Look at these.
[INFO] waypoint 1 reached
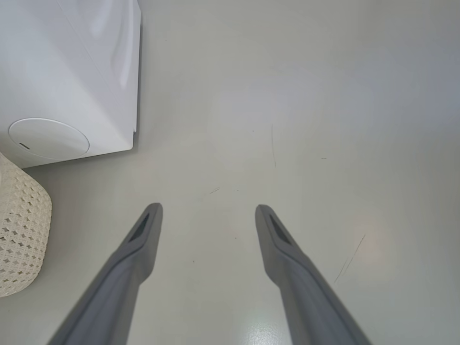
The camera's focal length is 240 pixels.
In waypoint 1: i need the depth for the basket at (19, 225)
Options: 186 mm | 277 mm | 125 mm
277 mm
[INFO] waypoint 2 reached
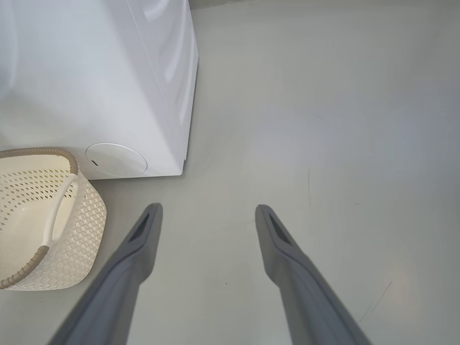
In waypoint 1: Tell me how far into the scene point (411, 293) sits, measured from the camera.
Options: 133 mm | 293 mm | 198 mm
293 mm
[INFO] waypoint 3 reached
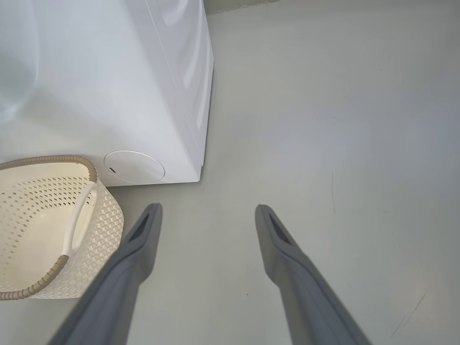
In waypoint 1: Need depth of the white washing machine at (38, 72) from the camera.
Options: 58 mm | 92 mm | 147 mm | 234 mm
234 mm
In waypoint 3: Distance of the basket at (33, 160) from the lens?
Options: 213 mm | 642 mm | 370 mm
370 mm
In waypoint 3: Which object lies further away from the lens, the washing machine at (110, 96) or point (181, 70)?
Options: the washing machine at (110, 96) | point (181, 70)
point (181, 70)
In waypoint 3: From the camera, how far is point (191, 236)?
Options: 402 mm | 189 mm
402 mm
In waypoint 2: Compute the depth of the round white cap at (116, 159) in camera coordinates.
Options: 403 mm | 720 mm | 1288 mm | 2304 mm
403 mm
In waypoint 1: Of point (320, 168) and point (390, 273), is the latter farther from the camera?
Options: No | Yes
No
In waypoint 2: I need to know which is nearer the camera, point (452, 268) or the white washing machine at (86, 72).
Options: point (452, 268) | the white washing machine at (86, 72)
the white washing machine at (86, 72)
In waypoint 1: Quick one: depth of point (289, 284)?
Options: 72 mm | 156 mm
72 mm
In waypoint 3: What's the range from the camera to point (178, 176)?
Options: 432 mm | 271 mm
432 mm
